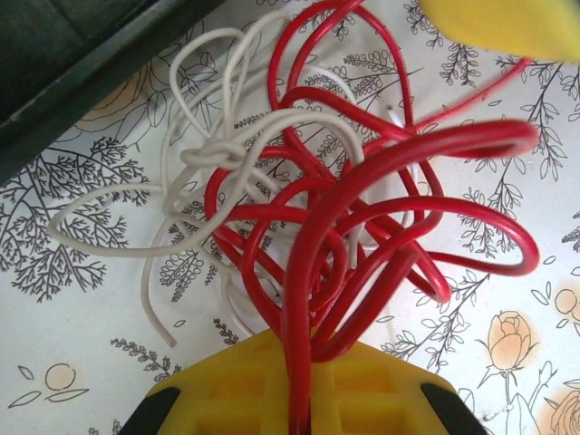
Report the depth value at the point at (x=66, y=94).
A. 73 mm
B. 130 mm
A

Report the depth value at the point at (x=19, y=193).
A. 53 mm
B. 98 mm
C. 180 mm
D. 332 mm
B

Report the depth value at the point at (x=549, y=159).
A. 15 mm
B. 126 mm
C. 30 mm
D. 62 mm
B

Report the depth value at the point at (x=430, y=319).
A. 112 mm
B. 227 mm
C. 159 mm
A

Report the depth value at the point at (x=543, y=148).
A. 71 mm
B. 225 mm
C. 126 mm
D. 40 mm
C

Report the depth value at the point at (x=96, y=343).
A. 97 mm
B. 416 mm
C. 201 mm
A

